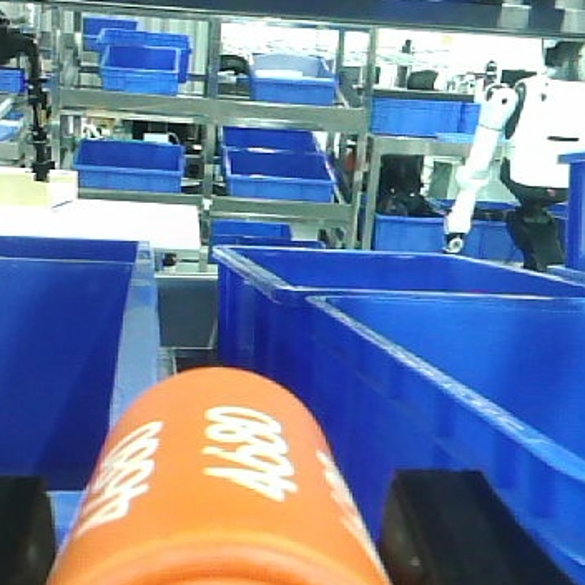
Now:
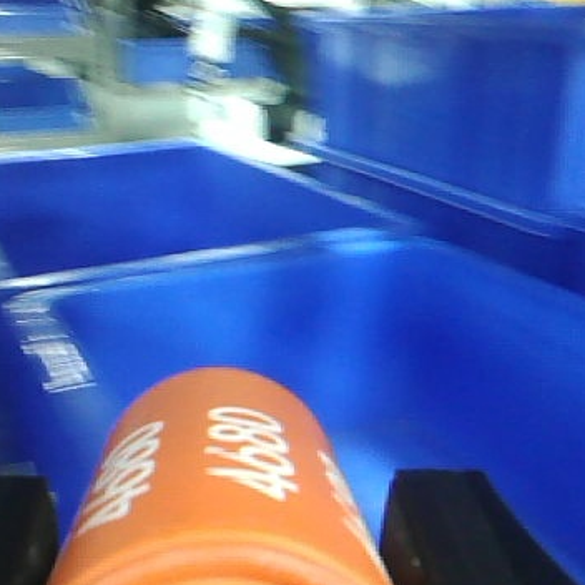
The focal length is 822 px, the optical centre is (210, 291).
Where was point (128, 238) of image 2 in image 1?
hidden
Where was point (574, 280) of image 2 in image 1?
out of view
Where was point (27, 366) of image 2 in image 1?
[313, 336]
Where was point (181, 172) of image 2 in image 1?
[438, 279]
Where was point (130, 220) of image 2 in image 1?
hidden
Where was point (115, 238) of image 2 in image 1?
hidden
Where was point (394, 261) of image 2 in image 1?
out of view
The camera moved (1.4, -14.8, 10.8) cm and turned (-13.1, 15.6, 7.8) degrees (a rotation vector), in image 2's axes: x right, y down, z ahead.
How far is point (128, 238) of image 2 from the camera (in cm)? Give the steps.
Same point in image 1: hidden, so can't triangulate
Estimated depth: about 101.4 cm
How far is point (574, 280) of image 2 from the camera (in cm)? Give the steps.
Same point in image 1: out of view, so can't triangulate
Estimated depth: about 68.7 cm
